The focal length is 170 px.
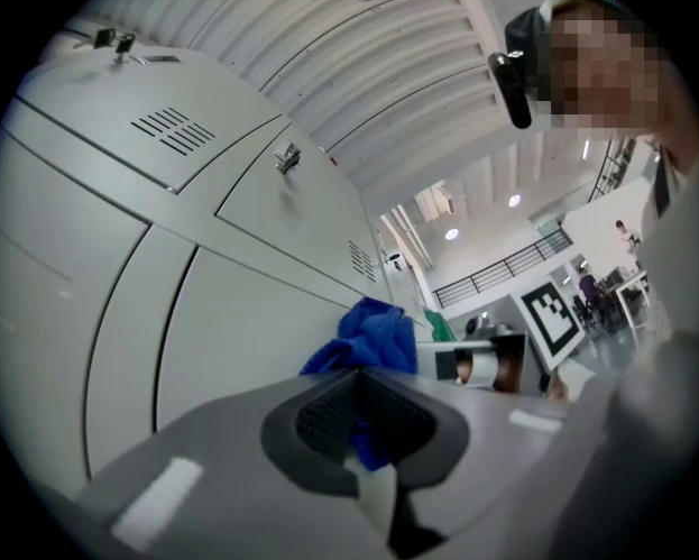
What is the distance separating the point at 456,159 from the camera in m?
1.13

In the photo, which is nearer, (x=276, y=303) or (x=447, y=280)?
(x=276, y=303)

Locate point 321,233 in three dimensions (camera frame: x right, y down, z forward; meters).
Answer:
(-0.036, -0.059, 0.212)

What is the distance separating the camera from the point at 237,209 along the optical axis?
0.386 feet

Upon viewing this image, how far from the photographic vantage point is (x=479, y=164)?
10.936 feet

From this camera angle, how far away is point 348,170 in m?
1.44

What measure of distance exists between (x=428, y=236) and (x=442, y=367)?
20.859 ft

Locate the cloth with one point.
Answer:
(368, 331)

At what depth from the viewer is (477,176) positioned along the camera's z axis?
3650 mm

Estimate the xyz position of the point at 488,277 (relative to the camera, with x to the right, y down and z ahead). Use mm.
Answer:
(4929, -98, 4976)

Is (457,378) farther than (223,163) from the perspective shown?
No

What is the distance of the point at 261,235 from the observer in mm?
130

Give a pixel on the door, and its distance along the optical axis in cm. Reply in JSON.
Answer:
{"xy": [240, 322], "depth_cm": 8.8}

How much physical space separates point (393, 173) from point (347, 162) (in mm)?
439

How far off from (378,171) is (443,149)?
0.63 m

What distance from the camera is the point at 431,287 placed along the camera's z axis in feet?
20.20

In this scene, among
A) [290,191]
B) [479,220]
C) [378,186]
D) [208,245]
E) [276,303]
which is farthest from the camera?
[479,220]

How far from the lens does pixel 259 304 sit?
0.10 meters

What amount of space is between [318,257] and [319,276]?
26 millimetres
